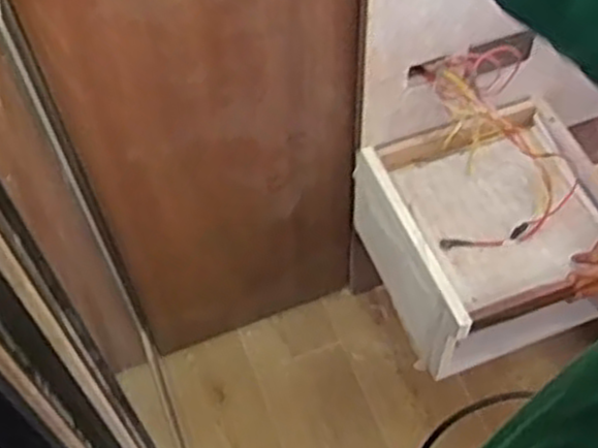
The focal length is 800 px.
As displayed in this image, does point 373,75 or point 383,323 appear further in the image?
point 383,323

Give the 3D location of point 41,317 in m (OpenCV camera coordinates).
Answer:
(-0.175, 0.064, 0.550)

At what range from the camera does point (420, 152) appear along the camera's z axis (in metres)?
1.380

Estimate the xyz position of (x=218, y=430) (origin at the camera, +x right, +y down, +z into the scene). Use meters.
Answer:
(-0.166, 0.428, 1.654)

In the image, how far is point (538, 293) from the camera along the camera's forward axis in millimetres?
1181

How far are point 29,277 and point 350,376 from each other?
1279 mm

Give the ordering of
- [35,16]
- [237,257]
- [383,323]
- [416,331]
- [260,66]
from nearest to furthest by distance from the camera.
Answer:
[35,16] → [260,66] → [416,331] → [237,257] → [383,323]

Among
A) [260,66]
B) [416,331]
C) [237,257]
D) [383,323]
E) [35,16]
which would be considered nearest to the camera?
[35,16]

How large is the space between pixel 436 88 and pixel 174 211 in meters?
0.485

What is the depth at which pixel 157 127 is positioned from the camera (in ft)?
3.872

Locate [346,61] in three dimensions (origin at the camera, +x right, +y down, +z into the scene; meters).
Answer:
(0.075, -0.256, 1.251)

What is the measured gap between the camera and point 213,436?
1646 mm

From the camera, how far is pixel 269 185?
1413mm

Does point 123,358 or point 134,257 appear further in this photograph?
point 123,358

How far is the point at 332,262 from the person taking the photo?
176.1 cm

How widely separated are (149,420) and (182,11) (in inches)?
33.90

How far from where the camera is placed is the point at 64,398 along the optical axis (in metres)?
0.679

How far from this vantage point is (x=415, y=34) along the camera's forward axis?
3.938 feet

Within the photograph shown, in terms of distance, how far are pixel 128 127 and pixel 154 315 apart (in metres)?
0.579

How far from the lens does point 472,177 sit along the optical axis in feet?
4.431

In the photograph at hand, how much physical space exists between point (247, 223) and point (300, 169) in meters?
0.140

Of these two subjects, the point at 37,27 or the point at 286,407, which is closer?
the point at 37,27

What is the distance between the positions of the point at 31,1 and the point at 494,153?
0.786 m
